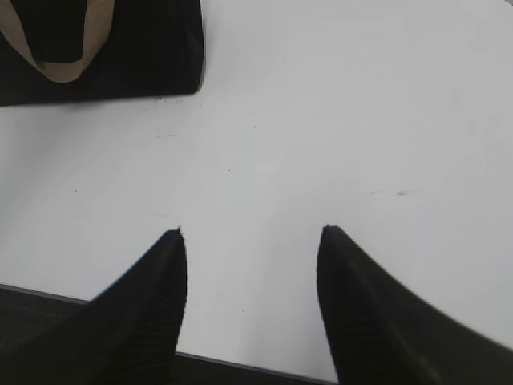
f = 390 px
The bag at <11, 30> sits 40 cm from the gripper's fingertips.
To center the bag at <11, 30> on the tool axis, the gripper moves 23 cm to the left and 4 cm up.
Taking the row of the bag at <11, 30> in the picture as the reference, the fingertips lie below it.
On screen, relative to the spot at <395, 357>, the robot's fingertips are higher.
